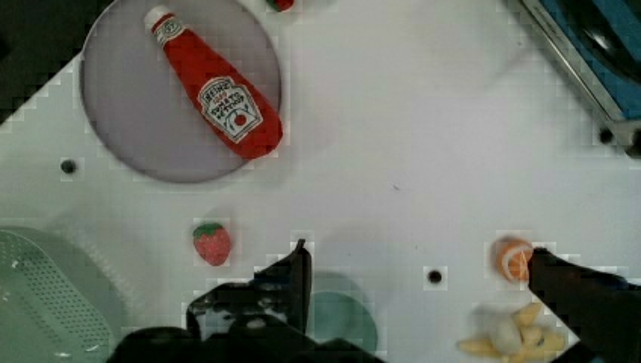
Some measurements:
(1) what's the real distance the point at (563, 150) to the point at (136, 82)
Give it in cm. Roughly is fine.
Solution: 53 centimeters
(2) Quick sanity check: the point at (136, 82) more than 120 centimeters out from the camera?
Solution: no
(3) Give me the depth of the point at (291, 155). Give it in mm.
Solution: 587 millimeters
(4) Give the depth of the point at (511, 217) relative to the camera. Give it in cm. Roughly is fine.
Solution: 59 centimeters
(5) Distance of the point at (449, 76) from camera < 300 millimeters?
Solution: no
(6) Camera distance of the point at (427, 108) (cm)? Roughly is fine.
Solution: 59 centimeters
